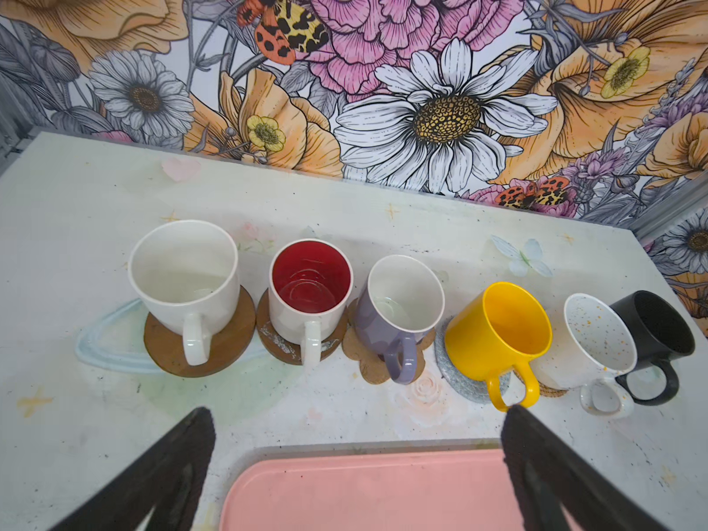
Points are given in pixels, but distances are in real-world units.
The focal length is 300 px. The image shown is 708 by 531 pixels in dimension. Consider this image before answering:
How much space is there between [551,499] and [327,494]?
261 millimetres

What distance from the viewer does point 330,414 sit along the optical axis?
32.5 cm

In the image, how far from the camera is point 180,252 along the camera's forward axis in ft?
0.954

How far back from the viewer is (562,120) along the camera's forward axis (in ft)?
1.549

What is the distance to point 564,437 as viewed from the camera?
1.218 feet

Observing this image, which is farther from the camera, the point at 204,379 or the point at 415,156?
the point at 415,156

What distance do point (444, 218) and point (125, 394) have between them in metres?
0.492

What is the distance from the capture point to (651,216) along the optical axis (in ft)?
2.142

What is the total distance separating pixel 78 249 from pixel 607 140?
2.629 ft

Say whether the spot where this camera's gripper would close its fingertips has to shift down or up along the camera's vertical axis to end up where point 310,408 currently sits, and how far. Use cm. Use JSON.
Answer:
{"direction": "down", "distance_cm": 9.4}

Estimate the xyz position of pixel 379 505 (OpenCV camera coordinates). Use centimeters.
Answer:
(2.4, 21.3, 28.9)

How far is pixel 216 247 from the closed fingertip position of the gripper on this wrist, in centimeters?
24.7

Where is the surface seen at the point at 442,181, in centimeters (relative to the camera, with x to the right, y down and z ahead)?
(17.0, -15.2, 56.8)

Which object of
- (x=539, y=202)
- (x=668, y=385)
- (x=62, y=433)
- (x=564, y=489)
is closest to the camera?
(x=564, y=489)

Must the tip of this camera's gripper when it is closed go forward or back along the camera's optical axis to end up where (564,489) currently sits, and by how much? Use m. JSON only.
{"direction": "back", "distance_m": 0.023}

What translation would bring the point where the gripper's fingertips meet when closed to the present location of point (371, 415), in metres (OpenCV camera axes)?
(0.018, 0.106, 0.238)

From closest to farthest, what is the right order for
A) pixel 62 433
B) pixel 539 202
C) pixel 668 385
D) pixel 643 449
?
pixel 62 433, pixel 668 385, pixel 643 449, pixel 539 202

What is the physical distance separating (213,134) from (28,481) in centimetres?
42.9

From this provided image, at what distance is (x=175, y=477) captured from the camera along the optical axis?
80mm

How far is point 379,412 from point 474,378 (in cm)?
12.1

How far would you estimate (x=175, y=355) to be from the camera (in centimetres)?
30.9

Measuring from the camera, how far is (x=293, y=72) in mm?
408

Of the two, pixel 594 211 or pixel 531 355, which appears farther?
pixel 594 211

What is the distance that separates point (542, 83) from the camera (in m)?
0.425

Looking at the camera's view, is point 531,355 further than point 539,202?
No

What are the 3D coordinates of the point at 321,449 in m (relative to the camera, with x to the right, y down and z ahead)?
(-0.033, 0.172, 0.306)

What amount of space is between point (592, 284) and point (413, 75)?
1.529 feet
